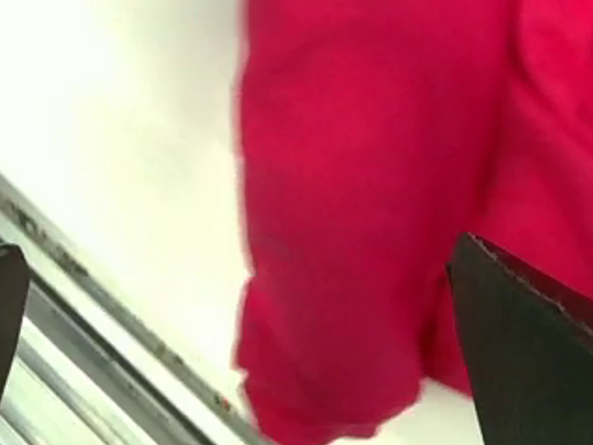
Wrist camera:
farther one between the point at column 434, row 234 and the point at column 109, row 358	the point at column 109, row 358
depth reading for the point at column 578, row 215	20.7 centimeters
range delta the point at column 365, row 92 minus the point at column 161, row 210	-10.0 centimeters
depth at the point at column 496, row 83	20.5 centimeters
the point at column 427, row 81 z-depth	19.2 centimeters
